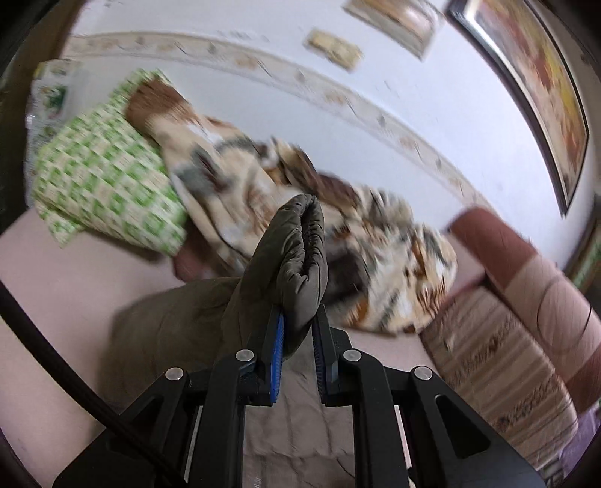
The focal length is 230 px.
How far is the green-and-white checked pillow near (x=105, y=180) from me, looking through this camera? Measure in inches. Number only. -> 12.7
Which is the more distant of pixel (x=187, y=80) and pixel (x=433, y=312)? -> pixel (x=433, y=312)
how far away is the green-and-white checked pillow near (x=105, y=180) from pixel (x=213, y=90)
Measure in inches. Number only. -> 17.0
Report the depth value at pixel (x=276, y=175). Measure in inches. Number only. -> 22.9
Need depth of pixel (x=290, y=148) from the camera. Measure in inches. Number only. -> 23.4
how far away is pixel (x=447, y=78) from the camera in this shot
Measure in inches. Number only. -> 21.4
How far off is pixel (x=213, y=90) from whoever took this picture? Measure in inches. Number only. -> 21.5
